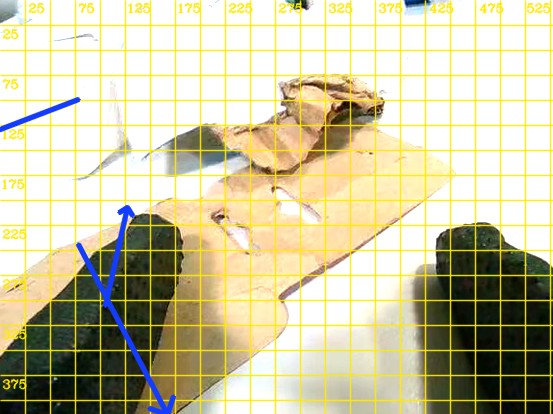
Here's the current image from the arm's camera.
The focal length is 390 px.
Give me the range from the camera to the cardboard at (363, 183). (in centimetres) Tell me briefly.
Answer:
12.8 centimetres, roughly.
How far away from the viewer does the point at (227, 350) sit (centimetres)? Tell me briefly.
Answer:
Approximately 9.2 centimetres.
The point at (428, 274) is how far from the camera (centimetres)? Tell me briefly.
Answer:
Roughly 10.4 centimetres from the viewpoint.
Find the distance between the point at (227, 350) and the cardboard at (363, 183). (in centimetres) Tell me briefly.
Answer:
Approximately 6.8 centimetres.
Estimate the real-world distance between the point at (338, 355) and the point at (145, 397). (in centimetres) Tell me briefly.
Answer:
About 4.3 centimetres, straight-line.
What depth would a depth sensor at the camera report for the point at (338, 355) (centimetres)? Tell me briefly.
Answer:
It's roughly 8.9 centimetres from the lens.
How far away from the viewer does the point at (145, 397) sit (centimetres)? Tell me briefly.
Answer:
8.4 centimetres or so.
